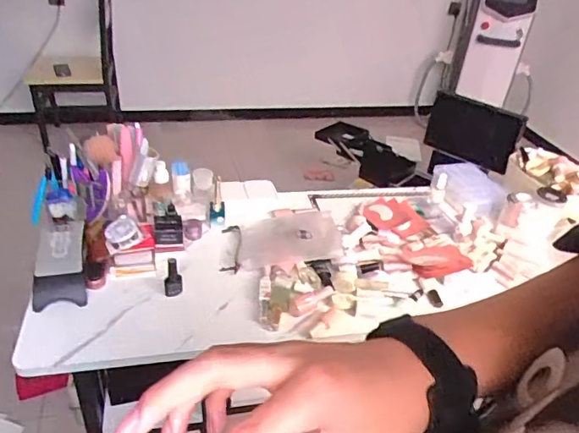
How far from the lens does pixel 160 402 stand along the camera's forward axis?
22.2 centimetres

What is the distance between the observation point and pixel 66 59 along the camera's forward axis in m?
2.327

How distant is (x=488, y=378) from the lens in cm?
29.3

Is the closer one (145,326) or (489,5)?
(145,326)

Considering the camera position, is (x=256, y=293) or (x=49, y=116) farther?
(x=49, y=116)

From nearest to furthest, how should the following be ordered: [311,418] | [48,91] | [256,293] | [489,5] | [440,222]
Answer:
[311,418], [256,293], [440,222], [48,91], [489,5]

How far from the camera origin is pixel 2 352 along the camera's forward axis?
2180mm

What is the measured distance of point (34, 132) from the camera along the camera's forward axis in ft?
7.889

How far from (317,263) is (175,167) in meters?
0.352

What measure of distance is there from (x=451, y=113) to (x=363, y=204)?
98.9cm

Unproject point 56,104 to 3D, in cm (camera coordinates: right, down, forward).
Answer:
(-109.6, -52.7, 234.4)

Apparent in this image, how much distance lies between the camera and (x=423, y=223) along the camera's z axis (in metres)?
1.038

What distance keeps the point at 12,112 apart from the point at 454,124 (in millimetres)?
1977

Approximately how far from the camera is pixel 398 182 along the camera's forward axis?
6.976ft

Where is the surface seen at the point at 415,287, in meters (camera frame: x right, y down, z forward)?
(0.224, 0.126, 0.888)

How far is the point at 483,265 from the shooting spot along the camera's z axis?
3.107 feet

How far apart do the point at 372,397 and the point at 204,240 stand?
746mm

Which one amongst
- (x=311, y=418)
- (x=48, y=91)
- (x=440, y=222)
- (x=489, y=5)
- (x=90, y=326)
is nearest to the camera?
(x=311, y=418)

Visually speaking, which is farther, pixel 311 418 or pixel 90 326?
pixel 90 326

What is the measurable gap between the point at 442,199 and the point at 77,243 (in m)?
0.755

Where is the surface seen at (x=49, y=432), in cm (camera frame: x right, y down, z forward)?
(-66.3, 59.8, 137.8)

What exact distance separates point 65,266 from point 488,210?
85.4 centimetres

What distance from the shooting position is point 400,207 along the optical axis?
109.0 centimetres
